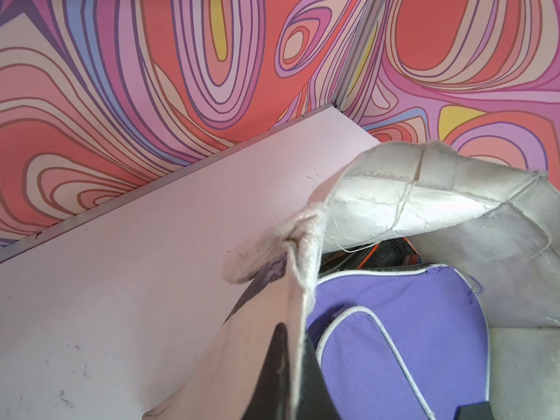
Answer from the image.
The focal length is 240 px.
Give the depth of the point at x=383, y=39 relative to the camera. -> approx. 0.649 meters
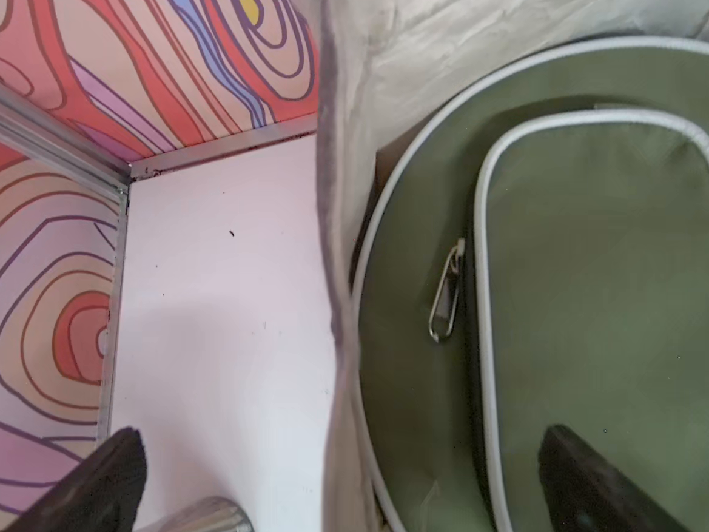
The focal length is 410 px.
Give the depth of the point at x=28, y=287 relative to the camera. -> approx. 0.391 meters
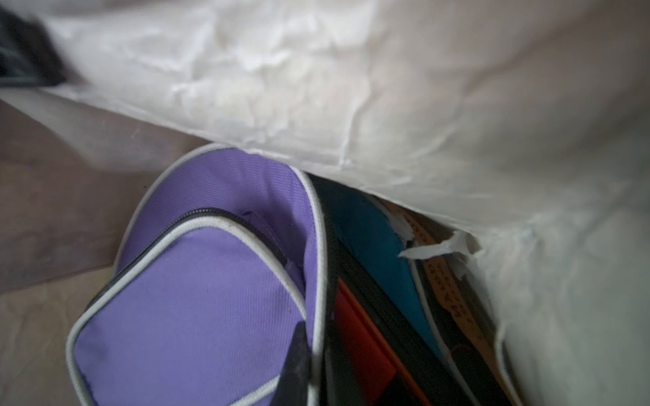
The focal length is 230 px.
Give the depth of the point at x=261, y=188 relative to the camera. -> approx. 0.122 meters
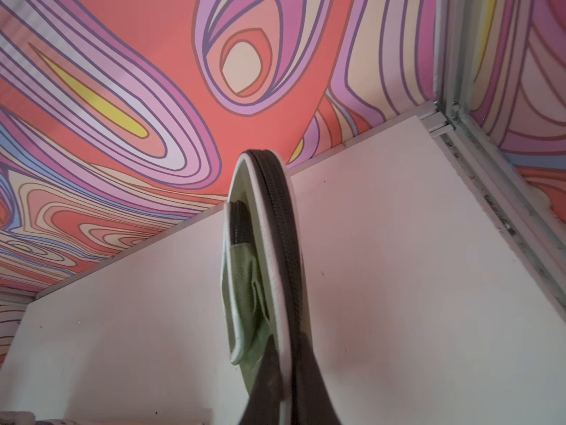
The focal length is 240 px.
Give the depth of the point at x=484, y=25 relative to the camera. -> approx. 0.289 meters
